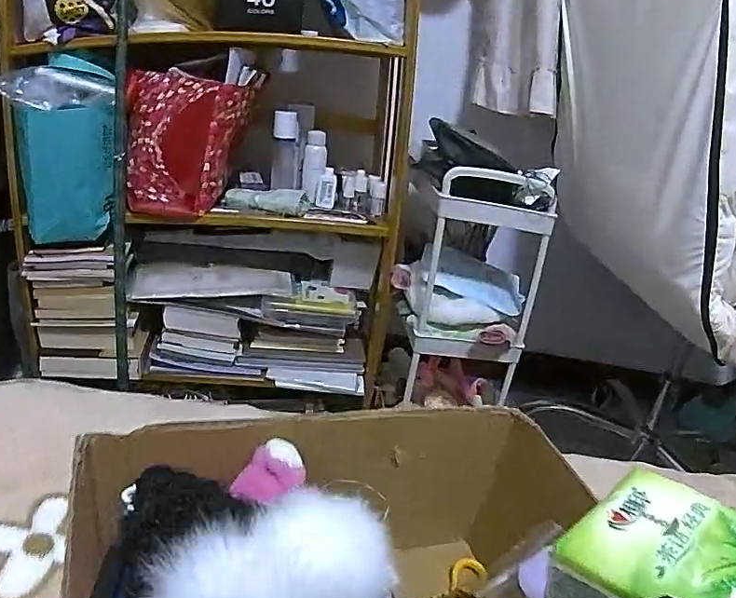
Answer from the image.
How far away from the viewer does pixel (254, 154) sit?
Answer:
42.5 inches
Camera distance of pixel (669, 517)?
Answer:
5.8 inches
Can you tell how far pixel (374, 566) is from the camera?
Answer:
3.5 inches
